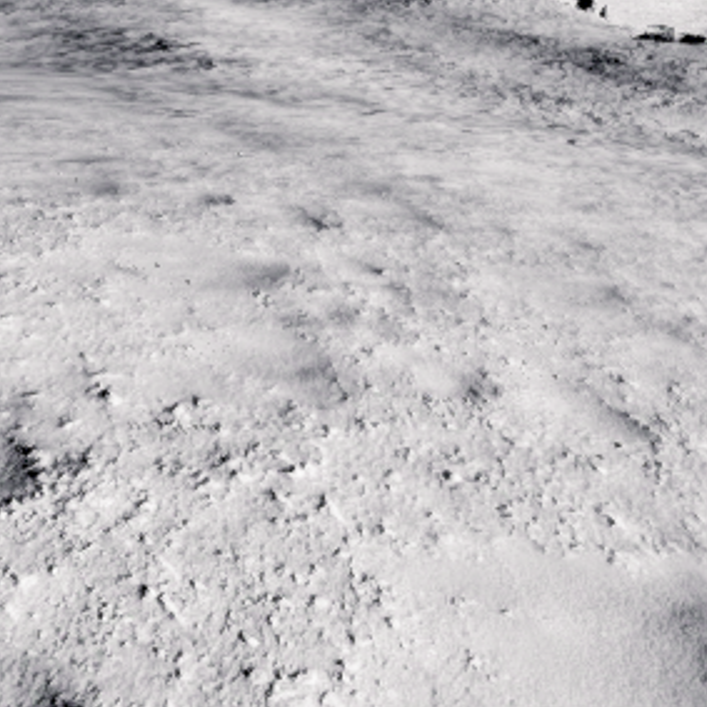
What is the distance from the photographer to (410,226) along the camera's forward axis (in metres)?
10.0

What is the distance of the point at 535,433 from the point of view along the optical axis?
531 cm

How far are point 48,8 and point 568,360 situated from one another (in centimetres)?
8236

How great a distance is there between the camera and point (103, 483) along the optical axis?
11.3 ft

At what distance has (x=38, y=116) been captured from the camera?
1225cm

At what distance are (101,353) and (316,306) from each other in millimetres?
2122

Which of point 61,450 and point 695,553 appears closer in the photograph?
point 61,450

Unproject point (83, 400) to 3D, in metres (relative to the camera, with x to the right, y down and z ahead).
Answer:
(-1.42, 0.24, 4.02)

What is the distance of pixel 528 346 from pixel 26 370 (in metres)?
4.20

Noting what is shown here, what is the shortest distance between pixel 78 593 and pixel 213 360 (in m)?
2.28

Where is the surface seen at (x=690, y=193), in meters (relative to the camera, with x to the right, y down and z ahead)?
(7.17, -3.36, 20.29)

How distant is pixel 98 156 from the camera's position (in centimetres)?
974

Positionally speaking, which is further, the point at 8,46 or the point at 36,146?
the point at 8,46

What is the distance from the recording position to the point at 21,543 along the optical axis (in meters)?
2.91

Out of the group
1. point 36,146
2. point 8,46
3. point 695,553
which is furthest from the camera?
point 8,46

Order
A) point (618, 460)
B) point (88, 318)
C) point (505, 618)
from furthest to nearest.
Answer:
point (618, 460)
point (88, 318)
point (505, 618)

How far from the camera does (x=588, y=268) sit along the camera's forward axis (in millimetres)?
10140

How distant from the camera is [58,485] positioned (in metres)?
3.31

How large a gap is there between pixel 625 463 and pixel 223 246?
144 inches

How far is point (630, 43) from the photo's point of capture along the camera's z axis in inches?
3484

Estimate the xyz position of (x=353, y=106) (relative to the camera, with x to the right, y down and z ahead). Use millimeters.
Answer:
(-297, -8412, 29627)

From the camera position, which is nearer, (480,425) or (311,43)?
(480,425)

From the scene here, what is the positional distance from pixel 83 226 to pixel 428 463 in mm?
3750
